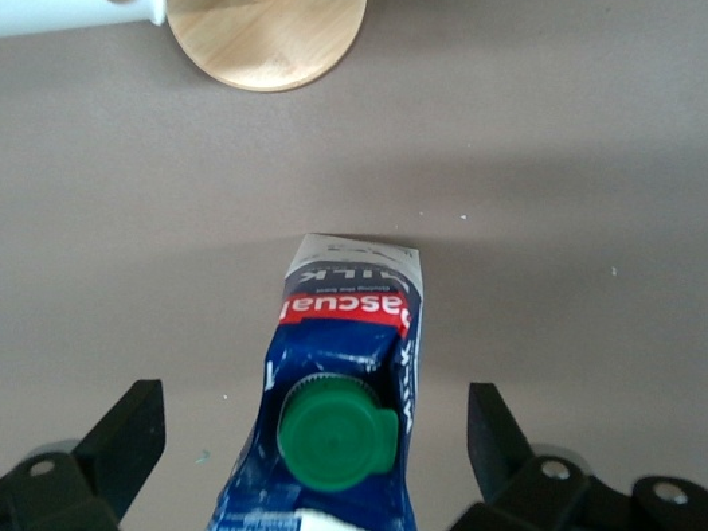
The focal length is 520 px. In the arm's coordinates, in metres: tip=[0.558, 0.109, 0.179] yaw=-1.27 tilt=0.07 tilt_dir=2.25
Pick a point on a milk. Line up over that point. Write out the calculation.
Milk: at (336, 418)
Going straight down, the gripper lands at: (315, 413)
Gap right in the picture ≈ 0.008 m
Gap up in the picture ≈ 0.006 m
Picture right, in the arm's axes = (cos(yaw), sin(yaw)) = (cos(-1.27), sin(-1.27)) = (0.296, -0.955)
Picture up, in the arm's axes = (-sin(yaw), cos(yaw)) = (0.955, 0.296)
Move = gap right · picture right + gap up · picture up = 0.008 · (0.296, -0.955) + 0.006 · (0.955, 0.296) = (0.008, -0.006) m
Goal = tip + move = (0.558, 0.109) + (0.008, -0.006) = (0.566, 0.103) m
Length of the move = √(0.008² + (-0.006)²) = 0.010 m
Lined up before moving (within 0.02 m)? 0.010 < 0.02, so yes
